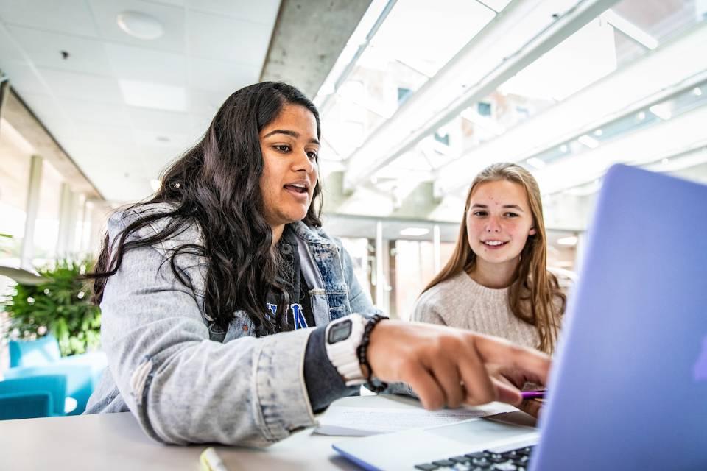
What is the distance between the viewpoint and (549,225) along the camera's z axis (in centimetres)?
853

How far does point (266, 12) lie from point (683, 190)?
3194 mm

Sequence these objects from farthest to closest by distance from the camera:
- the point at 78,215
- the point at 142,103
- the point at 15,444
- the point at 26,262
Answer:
the point at 78,215 → the point at 26,262 → the point at 142,103 → the point at 15,444

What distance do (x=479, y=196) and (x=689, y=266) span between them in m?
1.47

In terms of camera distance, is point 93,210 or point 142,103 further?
point 93,210

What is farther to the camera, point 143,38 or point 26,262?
point 26,262

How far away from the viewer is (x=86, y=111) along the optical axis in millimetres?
4676

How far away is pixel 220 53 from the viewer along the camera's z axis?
353 centimetres

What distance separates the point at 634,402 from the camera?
1.10 feet

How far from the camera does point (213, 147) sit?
3.80 feet

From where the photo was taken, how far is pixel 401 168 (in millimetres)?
7574

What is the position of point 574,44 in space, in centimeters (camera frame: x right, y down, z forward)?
(169, -146, 338)

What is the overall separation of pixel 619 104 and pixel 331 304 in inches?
153

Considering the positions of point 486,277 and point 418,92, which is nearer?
point 486,277

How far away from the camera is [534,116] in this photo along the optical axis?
4.91 metres

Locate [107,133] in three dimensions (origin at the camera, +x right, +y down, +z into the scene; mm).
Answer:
(-2939, -1217, 5281)

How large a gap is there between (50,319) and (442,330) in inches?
152

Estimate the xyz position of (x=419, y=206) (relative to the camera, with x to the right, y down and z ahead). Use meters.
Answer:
(1.18, -0.52, 7.91)

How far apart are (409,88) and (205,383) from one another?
4466 millimetres

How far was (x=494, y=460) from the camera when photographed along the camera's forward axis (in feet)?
1.60

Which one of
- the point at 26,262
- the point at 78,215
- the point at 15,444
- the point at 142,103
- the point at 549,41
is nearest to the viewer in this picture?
the point at 15,444

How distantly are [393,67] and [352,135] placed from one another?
2113mm

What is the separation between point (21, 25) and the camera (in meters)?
3.21
